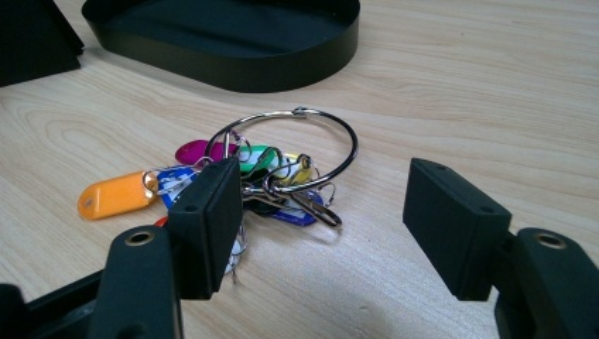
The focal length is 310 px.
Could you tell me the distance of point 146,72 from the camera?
10.54 inches

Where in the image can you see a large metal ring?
(332,151)

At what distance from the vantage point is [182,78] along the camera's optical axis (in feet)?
0.840

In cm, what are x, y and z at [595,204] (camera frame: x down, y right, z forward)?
(1.7, 14.6, 15.0)

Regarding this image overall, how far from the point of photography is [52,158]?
0.204 meters

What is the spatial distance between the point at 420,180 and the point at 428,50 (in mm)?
206

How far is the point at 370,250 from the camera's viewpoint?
0.144 meters

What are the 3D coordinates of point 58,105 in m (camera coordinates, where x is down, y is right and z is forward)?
(-0.052, -0.194, 0.246)

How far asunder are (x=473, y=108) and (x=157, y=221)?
0.673 feet

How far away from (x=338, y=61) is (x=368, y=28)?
0.079 metres

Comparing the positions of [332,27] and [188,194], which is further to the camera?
[332,27]

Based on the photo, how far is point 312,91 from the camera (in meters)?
0.230

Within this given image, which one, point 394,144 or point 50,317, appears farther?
point 394,144

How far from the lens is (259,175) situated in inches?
6.36

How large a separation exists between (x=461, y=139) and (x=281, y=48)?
169mm

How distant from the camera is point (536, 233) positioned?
0.066 metres

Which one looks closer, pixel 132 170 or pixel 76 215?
pixel 76 215

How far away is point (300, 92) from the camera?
230 millimetres
